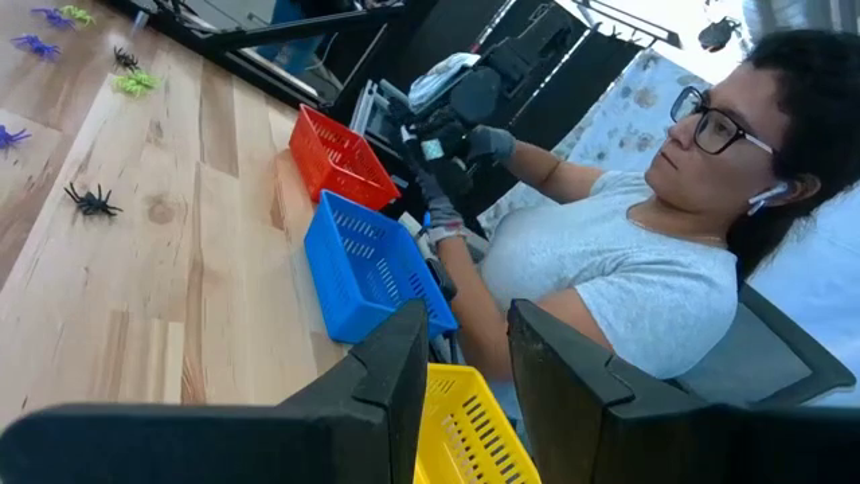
17 cm forward along the gripper axis — would that still leave it short of the blue basket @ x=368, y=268? Yes or no?
=> Yes
10 cm forward along the gripper axis — would that still leave it short of the black spider @ x=90, y=203? Yes or no?
=> Yes
The blue basket is on the left or the right of the end effector?
=> left
If you want to line up with the black spider @ x=90, y=203, is it a left or a right move?
=> left
